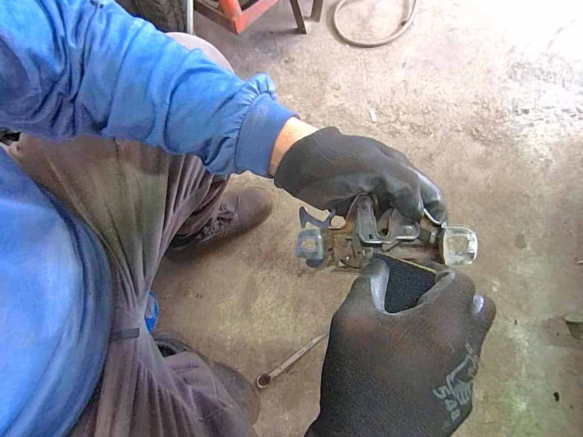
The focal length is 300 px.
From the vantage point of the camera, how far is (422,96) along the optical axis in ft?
3.098

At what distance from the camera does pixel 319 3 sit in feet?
3.256

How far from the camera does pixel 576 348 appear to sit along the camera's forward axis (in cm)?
73.2

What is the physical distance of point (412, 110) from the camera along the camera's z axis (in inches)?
36.50

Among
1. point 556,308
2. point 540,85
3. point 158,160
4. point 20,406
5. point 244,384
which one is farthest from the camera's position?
point 540,85

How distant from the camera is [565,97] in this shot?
955mm

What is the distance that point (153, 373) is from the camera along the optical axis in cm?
40.4

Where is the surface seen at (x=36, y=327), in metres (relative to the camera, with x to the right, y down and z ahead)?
(-0.222, 0.095, 0.260)

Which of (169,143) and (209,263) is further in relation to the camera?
(209,263)

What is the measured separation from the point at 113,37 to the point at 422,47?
104.0 centimetres

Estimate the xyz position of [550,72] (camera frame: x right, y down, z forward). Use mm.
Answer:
(849, -479, 978)

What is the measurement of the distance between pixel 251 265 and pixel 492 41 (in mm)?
1090

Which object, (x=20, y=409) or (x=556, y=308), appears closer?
(x=20, y=409)

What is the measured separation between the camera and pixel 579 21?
1051 mm

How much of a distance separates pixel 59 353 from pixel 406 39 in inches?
46.94

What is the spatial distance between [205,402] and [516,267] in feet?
2.690

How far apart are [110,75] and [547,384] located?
3.386 ft

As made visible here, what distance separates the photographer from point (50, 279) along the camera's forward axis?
0.281 metres

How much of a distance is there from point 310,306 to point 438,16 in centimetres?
107.8

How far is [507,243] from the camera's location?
80.9cm

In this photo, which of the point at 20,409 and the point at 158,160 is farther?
the point at 158,160

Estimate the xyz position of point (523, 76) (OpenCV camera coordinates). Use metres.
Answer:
(0.757, -0.463, 0.972)

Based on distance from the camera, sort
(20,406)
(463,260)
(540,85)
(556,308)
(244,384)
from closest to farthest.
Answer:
1. (463,260)
2. (20,406)
3. (244,384)
4. (556,308)
5. (540,85)
